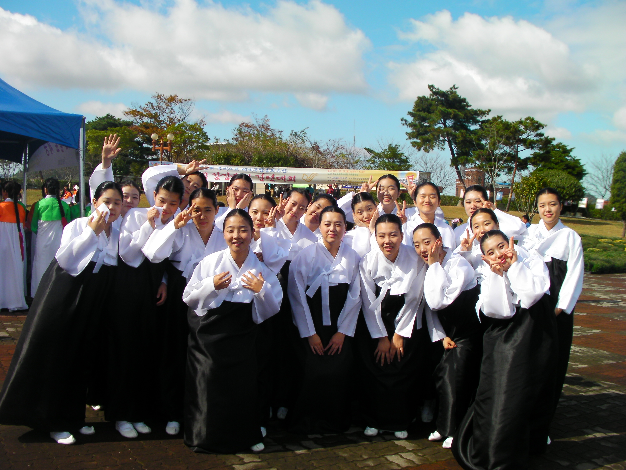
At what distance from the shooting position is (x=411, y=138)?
3772 cm

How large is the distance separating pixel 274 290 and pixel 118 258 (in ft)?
3.89

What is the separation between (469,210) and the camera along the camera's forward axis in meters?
4.60

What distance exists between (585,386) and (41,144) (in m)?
9.78

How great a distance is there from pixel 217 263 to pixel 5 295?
5.42 m

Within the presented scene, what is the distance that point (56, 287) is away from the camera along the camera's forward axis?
3.32 metres

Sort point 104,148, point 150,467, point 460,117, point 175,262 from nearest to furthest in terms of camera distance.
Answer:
1. point 150,467
2. point 175,262
3. point 104,148
4. point 460,117

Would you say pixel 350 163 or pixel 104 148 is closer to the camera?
pixel 104 148

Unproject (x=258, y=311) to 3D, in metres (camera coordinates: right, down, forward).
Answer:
(-0.39, 0.54, 3.42)

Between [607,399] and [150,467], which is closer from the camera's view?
[150,467]

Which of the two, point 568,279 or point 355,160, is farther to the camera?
point 355,160

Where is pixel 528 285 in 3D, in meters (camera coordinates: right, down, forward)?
(1.38, 0.33, 3.08)

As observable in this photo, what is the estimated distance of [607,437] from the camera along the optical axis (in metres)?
3.83

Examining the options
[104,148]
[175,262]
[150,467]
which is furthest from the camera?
[104,148]

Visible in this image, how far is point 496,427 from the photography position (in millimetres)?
3123

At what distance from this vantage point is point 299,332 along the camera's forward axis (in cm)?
383

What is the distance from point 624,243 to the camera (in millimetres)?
22484

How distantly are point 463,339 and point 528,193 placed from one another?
93.4 feet

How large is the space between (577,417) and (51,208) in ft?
24.5

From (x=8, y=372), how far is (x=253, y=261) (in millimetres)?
1856

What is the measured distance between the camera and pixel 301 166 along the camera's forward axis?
122 feet

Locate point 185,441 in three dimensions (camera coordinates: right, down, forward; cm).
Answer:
(-90, 146, 339)

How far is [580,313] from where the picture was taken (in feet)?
30.9
